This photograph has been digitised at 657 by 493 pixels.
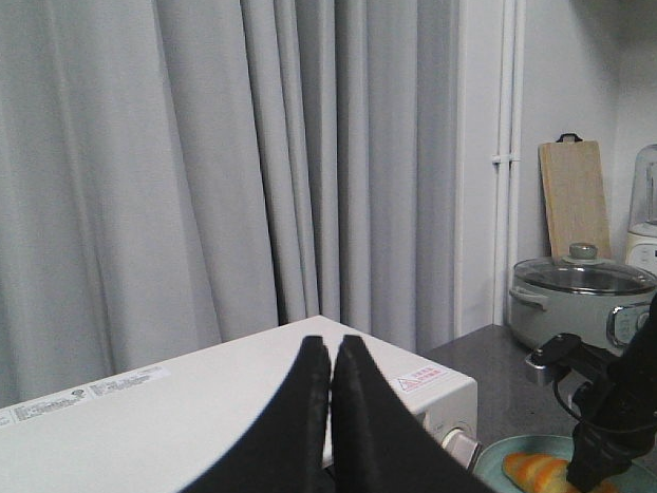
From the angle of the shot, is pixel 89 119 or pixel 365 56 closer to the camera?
pixel 89 119

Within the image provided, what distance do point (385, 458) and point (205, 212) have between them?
2.105ft

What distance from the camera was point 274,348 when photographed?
0.492m

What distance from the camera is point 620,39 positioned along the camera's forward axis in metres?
1.280

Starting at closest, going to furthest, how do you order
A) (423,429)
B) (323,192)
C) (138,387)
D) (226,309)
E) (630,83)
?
(423,429) → (138,387) → (226,309) → (323,192) → (630,83)

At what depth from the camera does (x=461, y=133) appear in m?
0.981

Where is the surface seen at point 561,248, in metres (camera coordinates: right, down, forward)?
(0.532, 0.004, 1.194)

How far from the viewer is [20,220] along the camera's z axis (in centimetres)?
52.6

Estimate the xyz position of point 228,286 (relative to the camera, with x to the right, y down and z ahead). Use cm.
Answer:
(-13.7, 5.5, 71.9)

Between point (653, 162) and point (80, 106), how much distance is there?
1.193 meters

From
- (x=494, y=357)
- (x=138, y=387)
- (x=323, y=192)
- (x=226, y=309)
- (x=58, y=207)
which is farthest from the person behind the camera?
(x=494, y=357)

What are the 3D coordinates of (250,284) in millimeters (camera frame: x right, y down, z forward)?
(-109, 53, 735)

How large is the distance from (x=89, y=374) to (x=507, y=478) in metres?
0.487

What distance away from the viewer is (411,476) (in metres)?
0.065

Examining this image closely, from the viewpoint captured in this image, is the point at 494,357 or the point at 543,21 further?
the point at 543,21

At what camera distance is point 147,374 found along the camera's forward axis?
44.4 centimetres

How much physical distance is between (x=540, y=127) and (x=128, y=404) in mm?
1009

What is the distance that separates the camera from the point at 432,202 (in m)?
0.967

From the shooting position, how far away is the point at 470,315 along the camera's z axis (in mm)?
1084

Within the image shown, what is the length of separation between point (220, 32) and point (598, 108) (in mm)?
1002

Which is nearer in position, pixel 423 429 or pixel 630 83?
pixel 423 429

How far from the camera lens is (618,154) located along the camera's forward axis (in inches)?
52.25

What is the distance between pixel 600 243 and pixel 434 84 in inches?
26.00
